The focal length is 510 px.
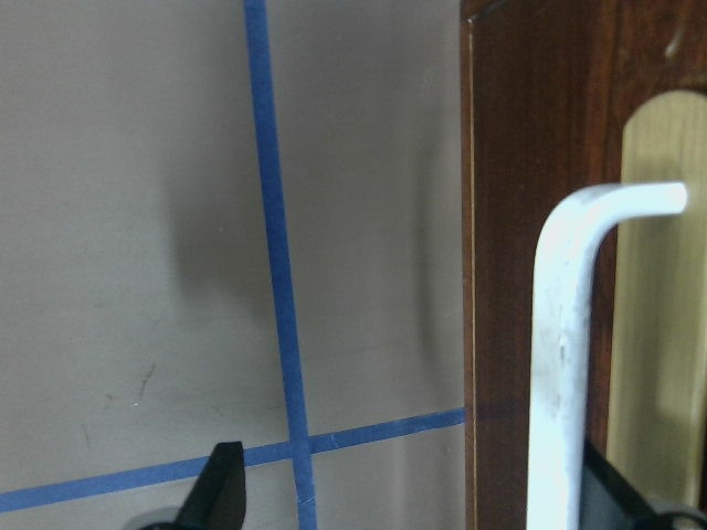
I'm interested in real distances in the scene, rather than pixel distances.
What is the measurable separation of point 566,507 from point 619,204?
0.08 metres

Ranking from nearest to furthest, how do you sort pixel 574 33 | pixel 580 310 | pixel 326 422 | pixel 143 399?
pixel 580 310
pixel 574 33
pixel 143 399
pixel 326 422

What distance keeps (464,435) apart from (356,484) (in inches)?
2.69

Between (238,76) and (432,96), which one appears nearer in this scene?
(238,76)

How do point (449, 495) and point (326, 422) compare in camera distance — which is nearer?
point (326, 422)

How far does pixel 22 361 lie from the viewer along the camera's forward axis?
233 millimetres

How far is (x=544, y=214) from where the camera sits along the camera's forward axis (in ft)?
0.69

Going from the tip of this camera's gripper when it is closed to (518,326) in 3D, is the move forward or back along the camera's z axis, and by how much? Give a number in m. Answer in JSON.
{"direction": "forward", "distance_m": 0.076}

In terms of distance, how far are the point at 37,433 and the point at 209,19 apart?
8.17 inches

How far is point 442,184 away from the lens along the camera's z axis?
270 mm

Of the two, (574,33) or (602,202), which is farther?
(574,33)

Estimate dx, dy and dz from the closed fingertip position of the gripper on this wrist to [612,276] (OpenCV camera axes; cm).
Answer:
(6.8, -5.4, 0.1)

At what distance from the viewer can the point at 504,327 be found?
0.25m

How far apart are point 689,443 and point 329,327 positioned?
167mm

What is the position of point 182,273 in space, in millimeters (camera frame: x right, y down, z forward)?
(-83, 3, 244)

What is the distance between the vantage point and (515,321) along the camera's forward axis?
0.24 metres

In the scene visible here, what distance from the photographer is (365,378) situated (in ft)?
0.91

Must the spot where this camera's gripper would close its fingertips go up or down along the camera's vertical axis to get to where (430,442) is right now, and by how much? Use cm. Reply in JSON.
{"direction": "down", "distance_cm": 4.3}

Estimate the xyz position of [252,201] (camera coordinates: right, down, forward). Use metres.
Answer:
(-0.050, -0.032, 0.247)

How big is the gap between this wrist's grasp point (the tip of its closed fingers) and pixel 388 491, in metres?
0.15

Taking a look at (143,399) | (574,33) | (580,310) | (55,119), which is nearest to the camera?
(580,310)

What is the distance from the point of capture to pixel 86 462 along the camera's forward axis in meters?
0.25

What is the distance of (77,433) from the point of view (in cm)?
24.4

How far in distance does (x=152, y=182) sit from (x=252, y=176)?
45 mm

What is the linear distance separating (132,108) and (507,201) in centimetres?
17.3

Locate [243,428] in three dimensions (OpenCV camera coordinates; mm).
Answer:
(-58, 84, 265)

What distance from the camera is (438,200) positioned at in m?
0.27
